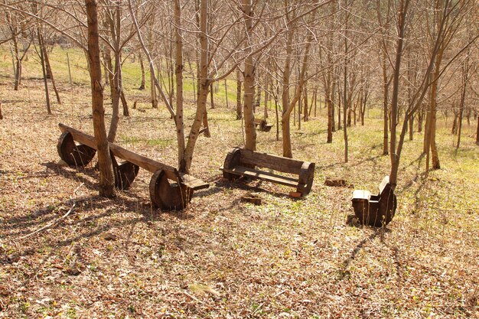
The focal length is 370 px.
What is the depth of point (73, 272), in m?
4.242
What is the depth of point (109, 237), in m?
5.086
